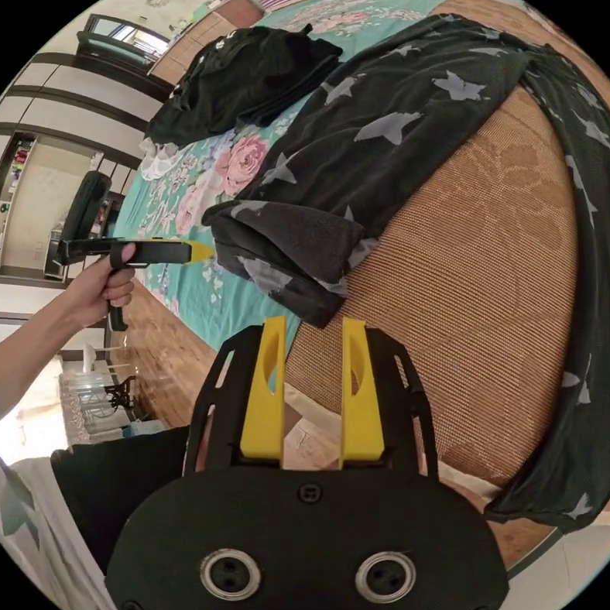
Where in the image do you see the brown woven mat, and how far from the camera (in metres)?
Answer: [475, 253], 0.149 m
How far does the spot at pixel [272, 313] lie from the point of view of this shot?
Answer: 0.232 m
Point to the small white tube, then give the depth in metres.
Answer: I can't see the small white tube here.
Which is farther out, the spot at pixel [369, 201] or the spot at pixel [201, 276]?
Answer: The spot at pixel [201, 276]
